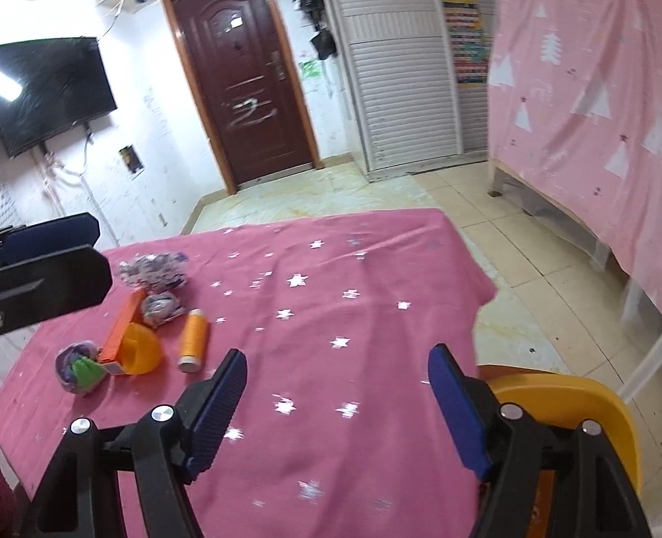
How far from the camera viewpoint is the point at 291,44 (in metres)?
1.974

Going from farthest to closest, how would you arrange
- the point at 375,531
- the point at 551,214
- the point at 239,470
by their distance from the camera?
the point at 551,214 → the point at 239,470 → the point at 375,531

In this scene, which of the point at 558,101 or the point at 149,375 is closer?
the point at 149,375

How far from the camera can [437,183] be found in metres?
1.996

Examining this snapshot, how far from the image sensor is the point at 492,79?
128.6 cm

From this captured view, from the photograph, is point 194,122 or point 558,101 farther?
point 194,122

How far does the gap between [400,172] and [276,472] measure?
2.256 m

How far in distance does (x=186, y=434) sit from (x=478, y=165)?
2485mm

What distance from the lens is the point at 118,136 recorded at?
56.85 inches

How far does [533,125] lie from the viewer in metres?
1.128

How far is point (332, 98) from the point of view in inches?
91.18

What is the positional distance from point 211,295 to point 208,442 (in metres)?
0.216

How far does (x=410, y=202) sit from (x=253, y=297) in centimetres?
176.0

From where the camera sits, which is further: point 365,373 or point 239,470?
point 365,373

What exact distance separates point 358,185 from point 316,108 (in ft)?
2.770

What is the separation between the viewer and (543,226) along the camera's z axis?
4.521 feet

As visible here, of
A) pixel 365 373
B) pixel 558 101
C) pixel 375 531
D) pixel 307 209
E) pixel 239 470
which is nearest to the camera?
pixel 375 531

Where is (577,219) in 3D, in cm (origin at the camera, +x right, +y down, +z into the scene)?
(108.6, -22.4, 100.4)

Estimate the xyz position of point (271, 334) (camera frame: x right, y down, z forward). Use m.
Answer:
(-0.044, 0.049, 0.220)

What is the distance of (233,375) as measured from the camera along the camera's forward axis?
0.101m

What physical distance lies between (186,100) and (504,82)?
2.375 metres

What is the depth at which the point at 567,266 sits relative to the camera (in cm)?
112.2

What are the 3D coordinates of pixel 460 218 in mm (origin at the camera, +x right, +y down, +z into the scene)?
(731, -290, 1605)
